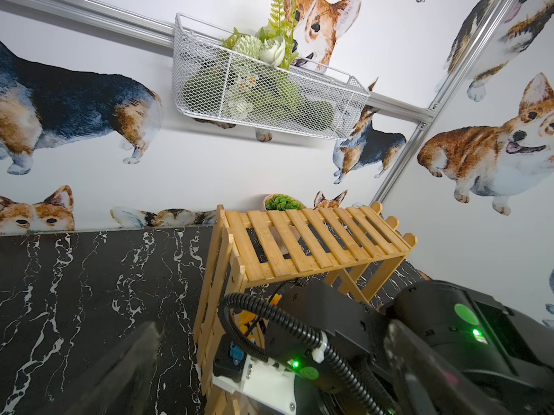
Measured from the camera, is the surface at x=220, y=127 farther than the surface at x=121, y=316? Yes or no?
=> Yes
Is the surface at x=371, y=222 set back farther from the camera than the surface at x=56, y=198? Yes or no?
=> No
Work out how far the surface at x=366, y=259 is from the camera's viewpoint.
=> About 312mm
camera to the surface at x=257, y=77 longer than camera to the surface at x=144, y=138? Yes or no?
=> No
